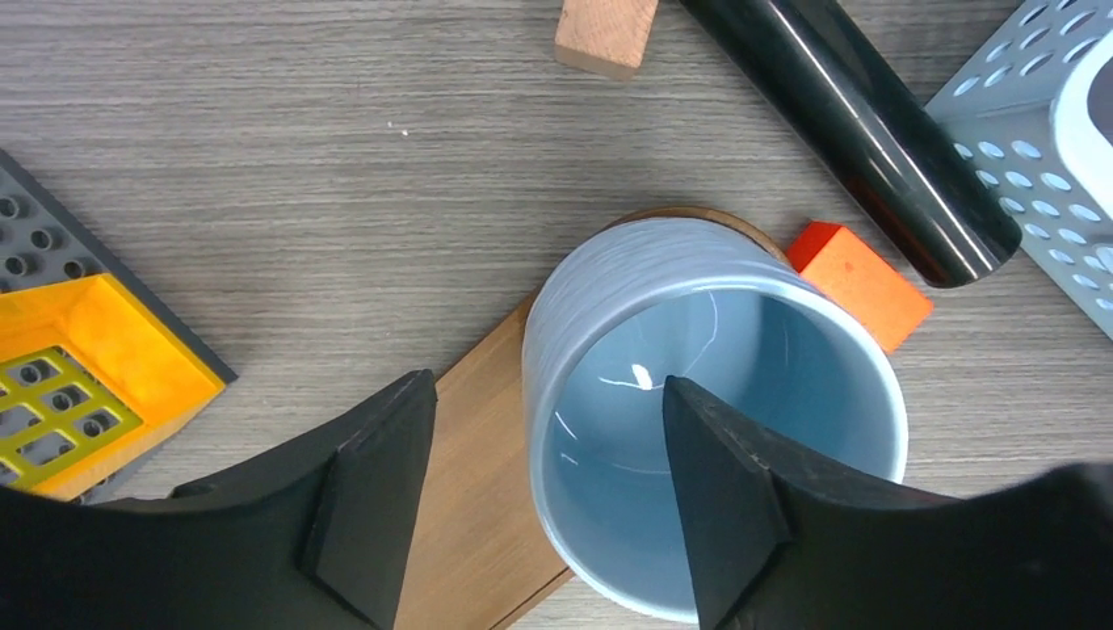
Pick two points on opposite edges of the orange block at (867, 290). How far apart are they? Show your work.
Physical size ≈ 5.6 cm
Opposite edges: (803, 231), (913, 331)
Apparent size = √((913 - 803)² + (331 - 231)²) = 149 px
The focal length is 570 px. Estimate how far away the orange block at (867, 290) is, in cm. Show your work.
Depth = focal length × physical size / apparent size = 570 × 5.6 / 149 = 21.4 cm
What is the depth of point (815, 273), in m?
0.212
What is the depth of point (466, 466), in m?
0.228
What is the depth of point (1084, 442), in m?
0.254
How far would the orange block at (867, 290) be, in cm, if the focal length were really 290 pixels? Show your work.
Depth = focal length × physical size / apparent size = 290 × 5.6 / 149 = 10.9 cm
